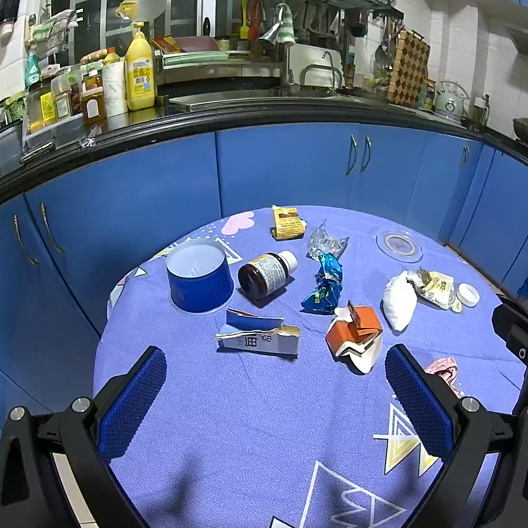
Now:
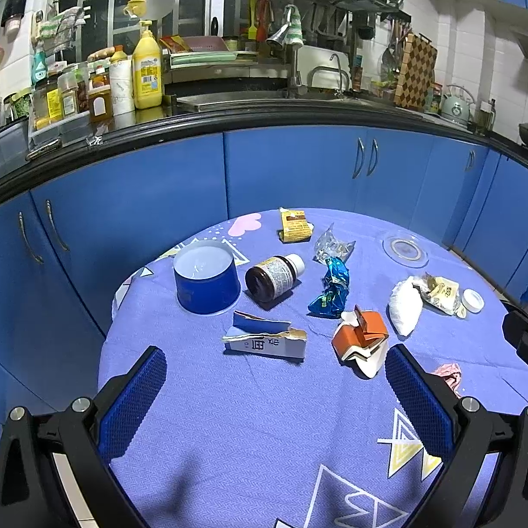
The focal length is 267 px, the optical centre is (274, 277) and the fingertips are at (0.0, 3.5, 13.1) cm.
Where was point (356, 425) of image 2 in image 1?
[351, 421]
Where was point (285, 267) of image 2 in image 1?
[277, 264]
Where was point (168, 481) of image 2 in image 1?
[164, 480]
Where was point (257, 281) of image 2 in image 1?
[249, 278]
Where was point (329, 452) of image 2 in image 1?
[325, 448]
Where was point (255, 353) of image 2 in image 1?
[248, 351]
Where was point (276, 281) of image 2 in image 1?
[268, 277]
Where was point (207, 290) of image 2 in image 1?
[200, 288]
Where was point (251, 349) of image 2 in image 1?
[244, 346]
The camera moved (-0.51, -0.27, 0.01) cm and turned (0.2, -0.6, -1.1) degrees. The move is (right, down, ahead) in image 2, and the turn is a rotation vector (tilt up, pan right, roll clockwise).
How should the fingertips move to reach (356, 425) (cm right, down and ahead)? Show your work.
Match in image 1: (351, 421)
Lens distortion: too large to triangulate
Estimated depth ~ 20.9 cm
Right of the camera ~ 7.5 cm
Down from the camera ~ 13.6 cm
Offset = (right, down, depth) - fingertips = (7.5, 13.6, 20.9) - (0.0, 3.5, 13.1) = (7.5, 10.1, 7.8) cm
Between the fingers? no
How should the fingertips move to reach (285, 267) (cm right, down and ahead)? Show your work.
Match in image 1: (277, 264)
Lens distortion: small
Without the rotation = (277, 264) rotated by (-0.2, 0.6, 1.1) degrees = (280, 265)
Disparity in x = 280 - 285 = -5 px, too small to triangulate
Estimated depth ~ 30.6 cm
Right of the camera = (x - centre x) * depth / focal length = (285 - 274) * 30.6 / 267 = 1.3 cm
Down from the camera = (y - centre y) * depth / focal length = (267 - 277) * 30.6 / 267 = -1.1 cm
Offset = (right, down, depth) - fingertips = (1.3, -1.1, 30.6) - (0.0, 3.5, 13.1) = (1.3, -4.6, 17.5) cm
Between the fingers? no
